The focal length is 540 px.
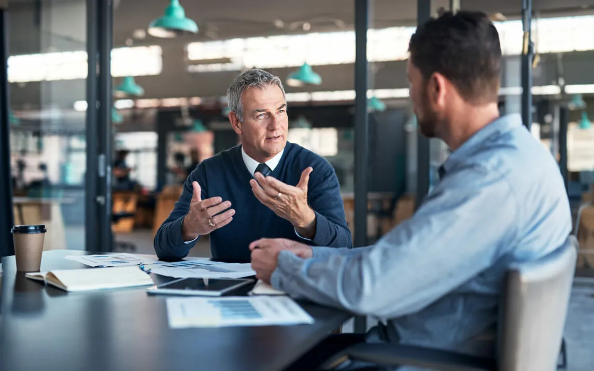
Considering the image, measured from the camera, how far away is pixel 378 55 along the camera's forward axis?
13.9 feet

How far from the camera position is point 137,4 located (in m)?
7.30

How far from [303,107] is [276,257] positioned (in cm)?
1339

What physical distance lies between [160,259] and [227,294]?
68 cm

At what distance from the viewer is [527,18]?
357cm

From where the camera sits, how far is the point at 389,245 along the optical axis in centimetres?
101

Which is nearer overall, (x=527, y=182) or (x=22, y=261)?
(x=527, y=182)

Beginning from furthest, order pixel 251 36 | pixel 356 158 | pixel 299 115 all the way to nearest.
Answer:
pixel 299 115
pixel 251 36
pixel 356 158

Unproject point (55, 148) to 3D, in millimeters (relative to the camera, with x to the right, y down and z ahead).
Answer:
(-2192, -331, 4875)

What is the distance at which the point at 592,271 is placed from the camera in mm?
4871

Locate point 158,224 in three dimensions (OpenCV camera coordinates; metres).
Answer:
(-2.68, 0.76, 10.45)

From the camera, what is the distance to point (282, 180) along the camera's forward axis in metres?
2.19

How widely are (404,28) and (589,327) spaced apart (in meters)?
2.70

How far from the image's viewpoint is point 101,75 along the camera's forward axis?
4.26 meters

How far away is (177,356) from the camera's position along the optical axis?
839 millimetres

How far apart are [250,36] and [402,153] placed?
497 centimetres

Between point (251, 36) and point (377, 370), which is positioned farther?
point (251, 36)

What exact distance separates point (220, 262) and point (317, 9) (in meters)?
6.71

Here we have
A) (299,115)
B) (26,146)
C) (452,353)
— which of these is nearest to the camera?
(452,353)

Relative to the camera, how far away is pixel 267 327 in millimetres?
998

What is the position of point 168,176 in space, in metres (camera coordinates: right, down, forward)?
(-4.06, -0.29, 16.94)

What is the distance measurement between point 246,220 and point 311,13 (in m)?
6.45

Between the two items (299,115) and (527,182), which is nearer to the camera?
(527,182)
